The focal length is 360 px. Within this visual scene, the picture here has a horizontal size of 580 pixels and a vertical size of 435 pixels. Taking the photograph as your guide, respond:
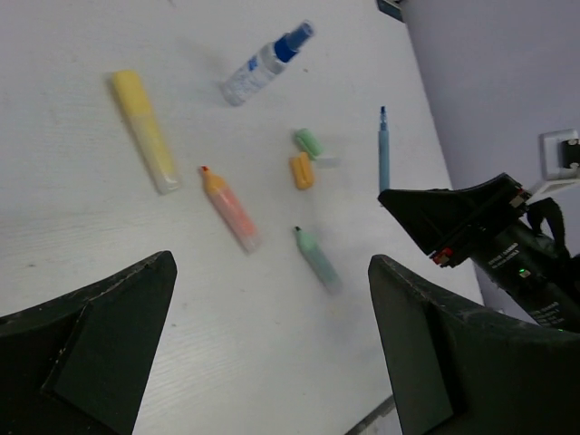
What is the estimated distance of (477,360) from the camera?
67 millimetres

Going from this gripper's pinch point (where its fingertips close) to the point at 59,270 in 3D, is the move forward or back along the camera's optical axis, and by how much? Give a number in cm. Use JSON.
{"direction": "forward", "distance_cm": 12.1}

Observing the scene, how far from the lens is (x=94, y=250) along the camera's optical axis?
0.951ft

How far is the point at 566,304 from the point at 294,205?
28.5 cm

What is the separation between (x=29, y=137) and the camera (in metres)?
0.276

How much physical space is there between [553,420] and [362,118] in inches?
22.96

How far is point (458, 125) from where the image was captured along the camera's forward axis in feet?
2.603

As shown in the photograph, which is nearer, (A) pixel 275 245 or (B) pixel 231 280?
(B) pixel 231 280

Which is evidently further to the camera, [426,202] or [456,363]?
[426,202]

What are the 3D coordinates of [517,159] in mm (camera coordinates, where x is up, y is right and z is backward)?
(126, 480, -720)

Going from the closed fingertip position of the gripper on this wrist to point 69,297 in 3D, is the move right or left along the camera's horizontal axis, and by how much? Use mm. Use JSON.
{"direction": "left", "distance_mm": 53}

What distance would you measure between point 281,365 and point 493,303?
2.045 feet

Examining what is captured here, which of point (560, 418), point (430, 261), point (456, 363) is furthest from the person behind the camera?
point (430, 261)

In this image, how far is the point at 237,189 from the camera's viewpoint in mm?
396

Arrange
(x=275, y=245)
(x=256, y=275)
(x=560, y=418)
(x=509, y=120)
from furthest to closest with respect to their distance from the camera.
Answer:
1. (x=509, y=120)
2. (x=275, y=245)
3. (x=256, y=275)
4. (x=560, y=418)

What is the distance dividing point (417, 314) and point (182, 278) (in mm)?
273

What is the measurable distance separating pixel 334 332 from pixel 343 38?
483 millimetres

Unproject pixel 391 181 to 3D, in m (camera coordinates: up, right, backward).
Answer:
(0.067, 0.187, -0.611)

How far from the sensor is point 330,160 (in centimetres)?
51.2

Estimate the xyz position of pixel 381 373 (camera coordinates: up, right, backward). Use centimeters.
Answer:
(-21.2, 13.5, -48.9)

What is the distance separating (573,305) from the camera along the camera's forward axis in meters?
0.291

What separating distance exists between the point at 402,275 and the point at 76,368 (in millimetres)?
94

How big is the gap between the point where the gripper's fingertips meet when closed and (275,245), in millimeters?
267

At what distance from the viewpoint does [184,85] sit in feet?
1.242

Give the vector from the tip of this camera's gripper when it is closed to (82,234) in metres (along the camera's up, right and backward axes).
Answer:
(0.006, -0.158, -0.137)

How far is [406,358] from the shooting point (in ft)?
0.347

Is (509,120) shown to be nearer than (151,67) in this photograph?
No
